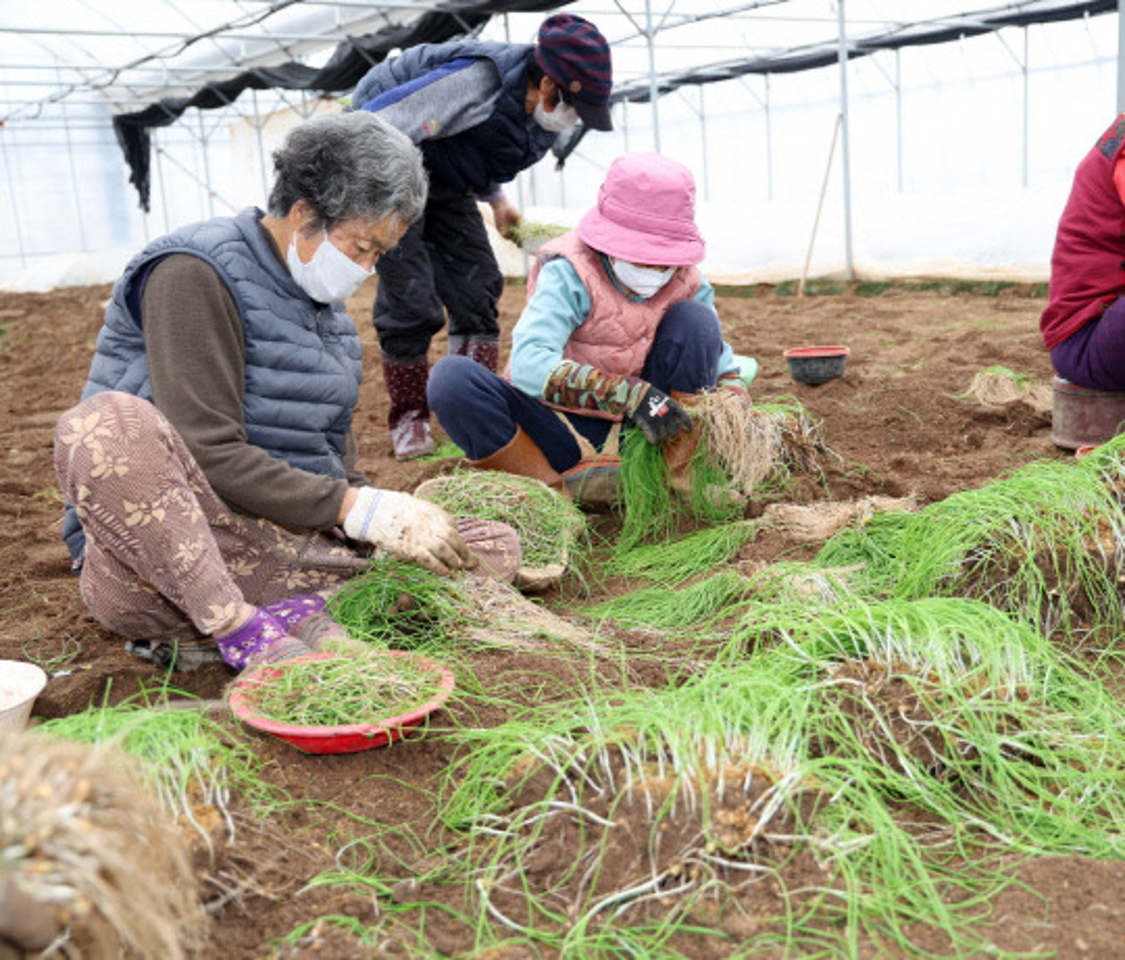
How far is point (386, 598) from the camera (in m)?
2.092
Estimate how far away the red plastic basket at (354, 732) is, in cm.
159.1
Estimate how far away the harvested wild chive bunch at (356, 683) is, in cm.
164.5
